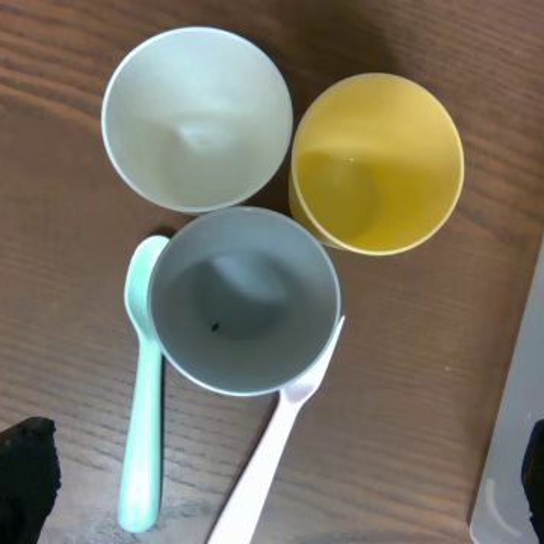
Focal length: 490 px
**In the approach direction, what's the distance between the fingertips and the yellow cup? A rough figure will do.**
206 mm.

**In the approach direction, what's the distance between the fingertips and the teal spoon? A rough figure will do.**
110 mm.

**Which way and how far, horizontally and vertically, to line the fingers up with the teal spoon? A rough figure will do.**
Left 79 mm and down 159 mm.

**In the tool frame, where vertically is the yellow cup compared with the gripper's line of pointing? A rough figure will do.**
Up 11 mm.

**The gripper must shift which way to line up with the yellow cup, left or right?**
Right.

